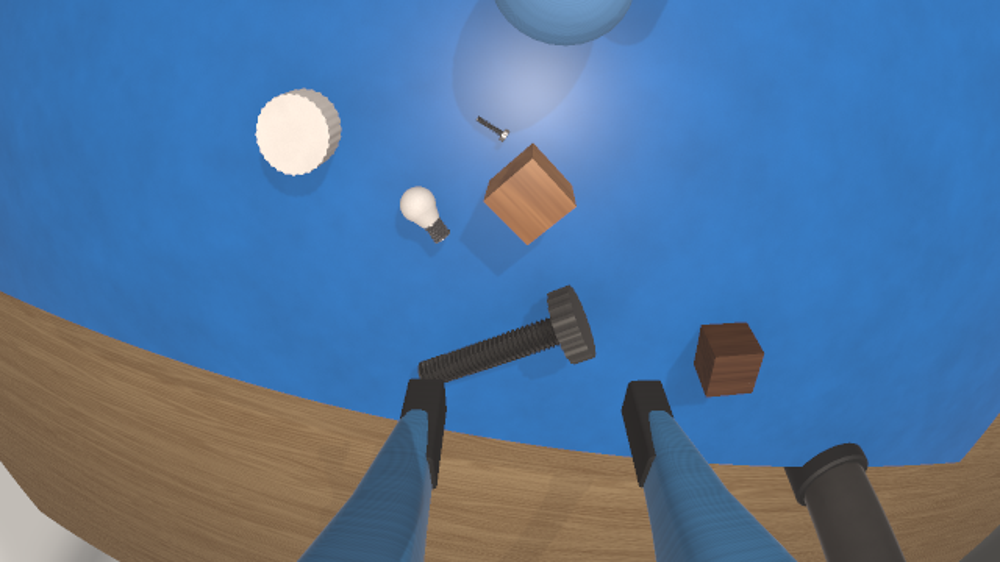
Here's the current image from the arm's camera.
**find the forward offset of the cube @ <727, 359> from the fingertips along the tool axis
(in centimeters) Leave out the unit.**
12.5

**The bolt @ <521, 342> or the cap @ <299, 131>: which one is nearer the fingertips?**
bolt

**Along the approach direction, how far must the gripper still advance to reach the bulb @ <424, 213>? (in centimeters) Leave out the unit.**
15.4

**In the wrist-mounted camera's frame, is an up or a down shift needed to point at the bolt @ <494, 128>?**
up

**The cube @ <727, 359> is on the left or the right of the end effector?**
right

